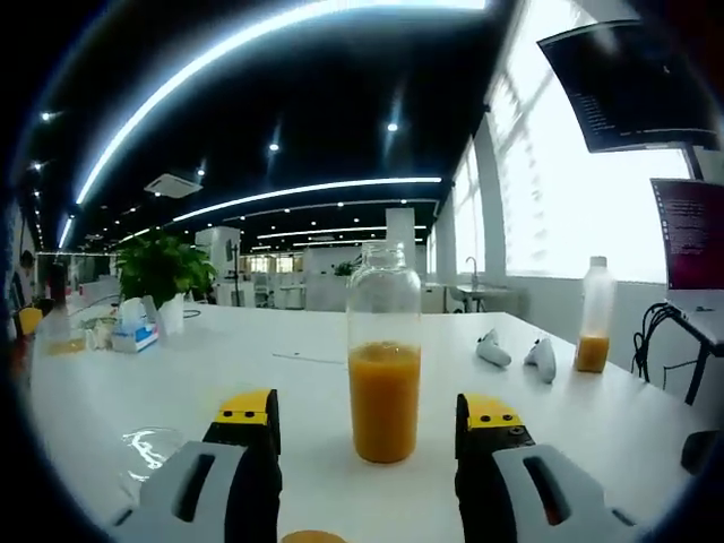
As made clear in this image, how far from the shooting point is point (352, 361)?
19.7 cm

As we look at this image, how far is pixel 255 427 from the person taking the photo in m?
0.067

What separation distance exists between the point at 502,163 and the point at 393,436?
8.016ft

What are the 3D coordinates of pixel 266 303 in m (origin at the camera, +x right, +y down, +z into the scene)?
(-2.221, 0.500, 4.621)

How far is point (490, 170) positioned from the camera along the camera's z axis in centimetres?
221.3

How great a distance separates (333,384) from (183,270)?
20.55 inches

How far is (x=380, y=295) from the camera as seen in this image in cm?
18.9

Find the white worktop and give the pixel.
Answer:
(634,419)

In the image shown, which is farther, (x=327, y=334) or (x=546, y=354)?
(x=327, y=334)

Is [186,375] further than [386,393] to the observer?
Yes

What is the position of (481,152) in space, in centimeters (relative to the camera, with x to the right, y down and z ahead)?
(131.0, -155.0, 240.4)

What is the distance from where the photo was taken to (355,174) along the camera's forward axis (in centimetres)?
421.5

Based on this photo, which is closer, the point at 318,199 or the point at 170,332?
the point at 170,332

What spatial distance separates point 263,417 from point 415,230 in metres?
5.106

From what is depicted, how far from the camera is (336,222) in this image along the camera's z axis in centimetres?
497.7

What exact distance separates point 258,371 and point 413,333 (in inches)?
13.57

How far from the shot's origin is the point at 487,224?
2463 millimetres

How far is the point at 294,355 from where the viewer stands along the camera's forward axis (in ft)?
1.625
